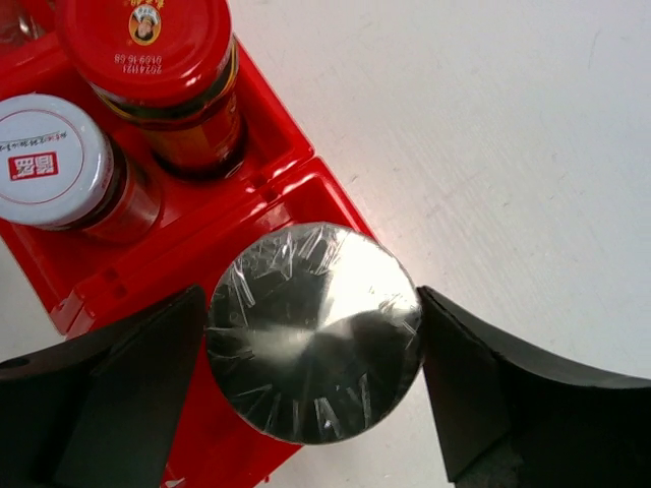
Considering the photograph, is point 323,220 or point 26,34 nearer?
point 323,220

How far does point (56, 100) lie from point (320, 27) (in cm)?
20.2

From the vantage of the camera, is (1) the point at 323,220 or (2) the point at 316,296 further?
(1) the point at 323,220

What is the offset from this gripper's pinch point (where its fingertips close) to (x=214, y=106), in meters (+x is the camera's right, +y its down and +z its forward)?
(-0.043, -0.080, 0.026)

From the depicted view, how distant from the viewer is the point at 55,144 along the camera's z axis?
0.181 m

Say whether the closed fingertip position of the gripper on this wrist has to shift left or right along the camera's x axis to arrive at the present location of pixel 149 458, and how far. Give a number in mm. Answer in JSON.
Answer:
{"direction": "left", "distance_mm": 40}

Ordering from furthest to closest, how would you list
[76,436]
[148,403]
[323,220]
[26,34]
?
1. [26,34]
2. [323,220]
3. [148,403]
4. [76,436]

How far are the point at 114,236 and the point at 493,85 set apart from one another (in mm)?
299

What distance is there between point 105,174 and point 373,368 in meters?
0.153

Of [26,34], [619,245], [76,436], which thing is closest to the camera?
[76,436]

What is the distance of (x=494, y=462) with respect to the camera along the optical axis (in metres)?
0.080

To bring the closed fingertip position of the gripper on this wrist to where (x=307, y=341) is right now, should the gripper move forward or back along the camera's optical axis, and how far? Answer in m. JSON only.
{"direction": "back", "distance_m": 0.029}

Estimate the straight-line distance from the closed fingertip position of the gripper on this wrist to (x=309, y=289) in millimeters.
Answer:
28

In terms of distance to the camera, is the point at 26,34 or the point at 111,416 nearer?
the point at 111,416

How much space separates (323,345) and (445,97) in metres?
0.259

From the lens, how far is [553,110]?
0.320m

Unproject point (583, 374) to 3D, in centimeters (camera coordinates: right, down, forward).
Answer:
(4.5, 2.2, 7.0)

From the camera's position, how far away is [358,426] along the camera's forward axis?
0.122 m

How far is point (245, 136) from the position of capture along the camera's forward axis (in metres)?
0.255

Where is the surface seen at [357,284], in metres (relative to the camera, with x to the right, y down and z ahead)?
(0.010, 0.011, 0.123)

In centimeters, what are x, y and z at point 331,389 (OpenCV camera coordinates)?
(0.2, 4.2, 12.0)

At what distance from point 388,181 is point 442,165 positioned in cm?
4.6

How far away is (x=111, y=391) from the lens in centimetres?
8.5

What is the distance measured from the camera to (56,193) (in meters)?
0.179

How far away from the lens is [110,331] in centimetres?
9.6

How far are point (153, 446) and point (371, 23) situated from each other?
12.62 inches

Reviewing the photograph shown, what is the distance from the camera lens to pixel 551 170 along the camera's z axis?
0.313 meters
